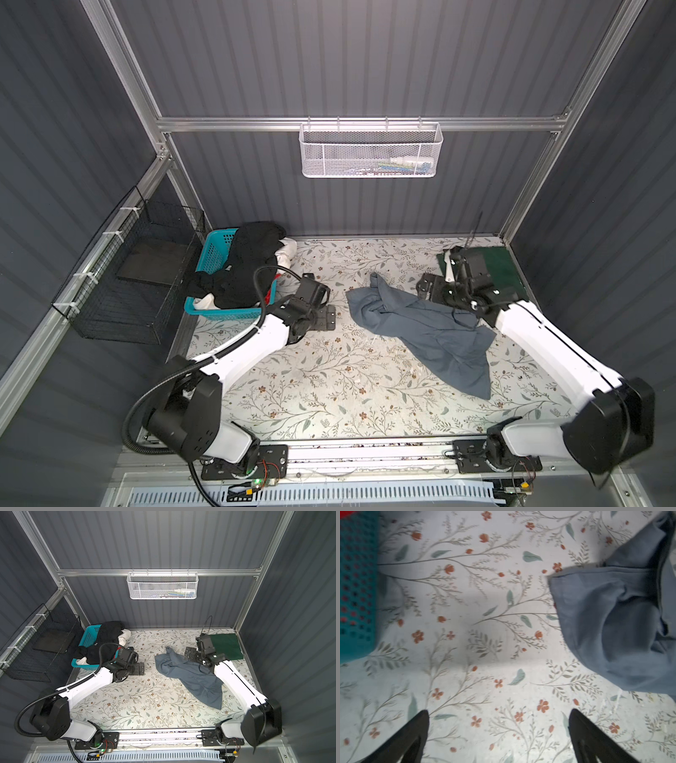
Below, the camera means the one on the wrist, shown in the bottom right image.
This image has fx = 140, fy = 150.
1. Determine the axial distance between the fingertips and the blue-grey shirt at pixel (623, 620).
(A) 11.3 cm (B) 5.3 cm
(A) 11.3 cm
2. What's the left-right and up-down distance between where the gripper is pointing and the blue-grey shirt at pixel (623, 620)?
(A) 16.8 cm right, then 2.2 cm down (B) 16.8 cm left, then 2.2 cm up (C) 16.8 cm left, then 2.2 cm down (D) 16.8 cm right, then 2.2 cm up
(D) 16.8 cm right, then 2.2 cm up
